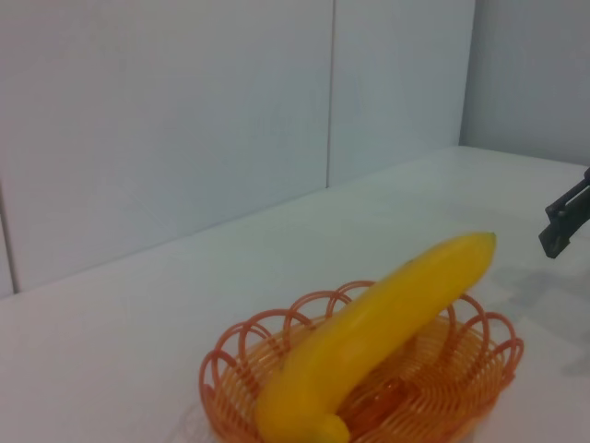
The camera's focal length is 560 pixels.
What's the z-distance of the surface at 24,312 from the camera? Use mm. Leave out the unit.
415
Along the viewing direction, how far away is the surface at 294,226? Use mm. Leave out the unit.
581
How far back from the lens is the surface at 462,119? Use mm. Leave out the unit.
934
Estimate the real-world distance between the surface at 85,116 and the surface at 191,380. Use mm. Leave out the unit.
219
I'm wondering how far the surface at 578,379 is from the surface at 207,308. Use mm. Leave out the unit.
251
